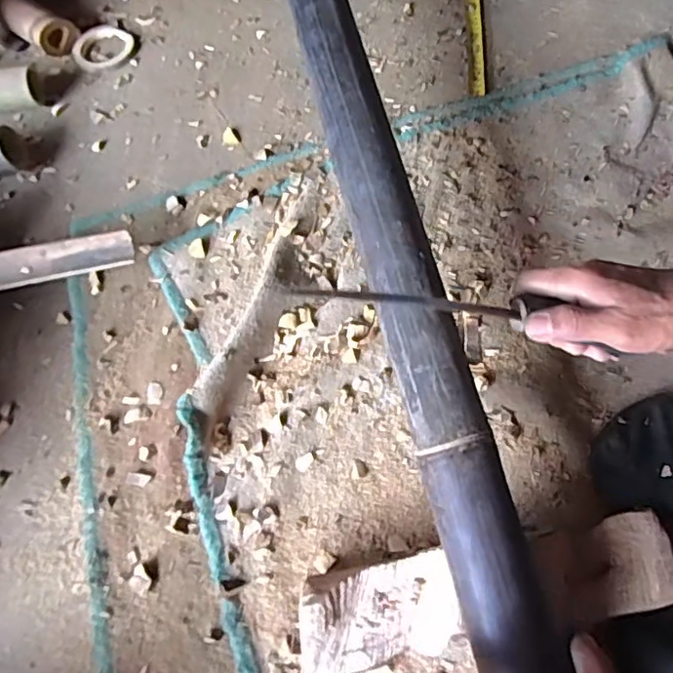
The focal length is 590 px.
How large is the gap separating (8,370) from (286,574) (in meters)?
0.358

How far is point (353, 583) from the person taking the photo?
0.506 metres

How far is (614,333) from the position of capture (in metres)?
0.381

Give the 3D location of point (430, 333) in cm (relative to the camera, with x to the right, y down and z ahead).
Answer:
(7.8, -0.5, 46.7)

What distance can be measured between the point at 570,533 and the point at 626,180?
0.379 m

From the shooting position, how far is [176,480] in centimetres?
60.8

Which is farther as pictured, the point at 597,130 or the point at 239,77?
the point at 239,77

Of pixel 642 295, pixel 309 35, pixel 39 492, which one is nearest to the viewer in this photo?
pixel 642 295

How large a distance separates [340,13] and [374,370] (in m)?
0.361

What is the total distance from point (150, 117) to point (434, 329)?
1.649 feet

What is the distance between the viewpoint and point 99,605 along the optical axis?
0.587 metres

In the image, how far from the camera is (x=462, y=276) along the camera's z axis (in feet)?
1.996

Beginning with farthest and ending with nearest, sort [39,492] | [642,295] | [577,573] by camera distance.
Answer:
[39,492]
[577,573]
[642,295]

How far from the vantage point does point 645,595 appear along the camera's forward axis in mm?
459

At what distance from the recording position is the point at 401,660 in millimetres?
522

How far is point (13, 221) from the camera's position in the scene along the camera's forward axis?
0.740 metres

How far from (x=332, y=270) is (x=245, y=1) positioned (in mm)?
445

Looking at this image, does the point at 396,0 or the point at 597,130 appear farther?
the point at 396,0

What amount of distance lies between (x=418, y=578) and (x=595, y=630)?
14.5 centimetres

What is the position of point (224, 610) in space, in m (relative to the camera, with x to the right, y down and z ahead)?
(-0.086, 0.225, 0.560)

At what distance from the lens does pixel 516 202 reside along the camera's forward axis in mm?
626

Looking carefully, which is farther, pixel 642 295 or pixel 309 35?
pixel 309 35

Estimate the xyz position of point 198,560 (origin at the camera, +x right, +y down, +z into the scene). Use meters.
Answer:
(-0.113, 0.191, 0.583)
